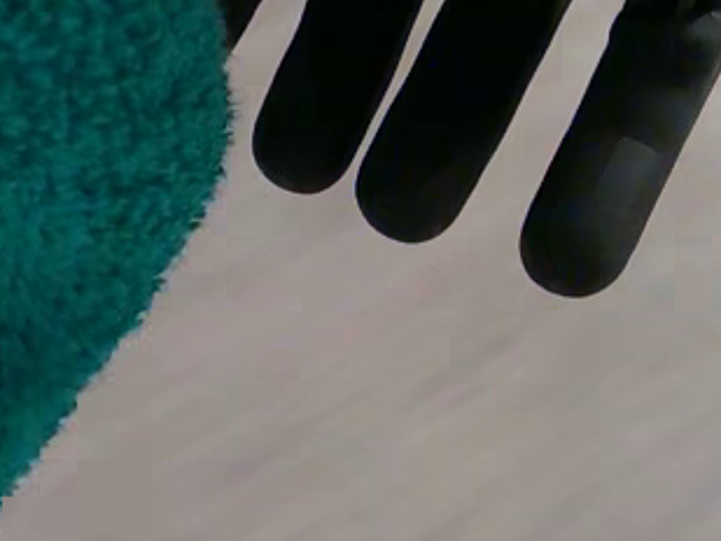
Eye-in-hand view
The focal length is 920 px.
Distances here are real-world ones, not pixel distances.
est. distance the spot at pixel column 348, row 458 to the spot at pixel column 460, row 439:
6.5 centimetres
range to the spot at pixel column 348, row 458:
52.9 centimetres
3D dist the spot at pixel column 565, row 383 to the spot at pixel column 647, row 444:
5.8 centimetres
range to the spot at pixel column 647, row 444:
54.2 centimetres
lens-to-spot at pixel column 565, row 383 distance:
54.3 centimetres
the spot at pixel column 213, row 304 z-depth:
53.5 centimetres
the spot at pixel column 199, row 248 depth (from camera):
53.9 centimetres
